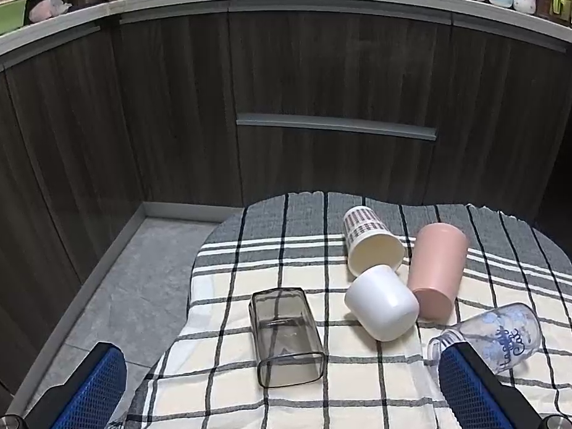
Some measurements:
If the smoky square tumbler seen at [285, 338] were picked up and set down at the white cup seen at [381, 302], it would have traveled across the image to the right.
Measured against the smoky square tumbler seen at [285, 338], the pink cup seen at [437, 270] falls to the right in the image.
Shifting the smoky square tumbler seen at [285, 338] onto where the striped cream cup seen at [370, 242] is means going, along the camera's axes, 10 centimeters right, 11 centimeters up and 4 centimeters forward.
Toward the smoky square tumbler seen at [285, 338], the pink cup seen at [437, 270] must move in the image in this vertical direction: down.
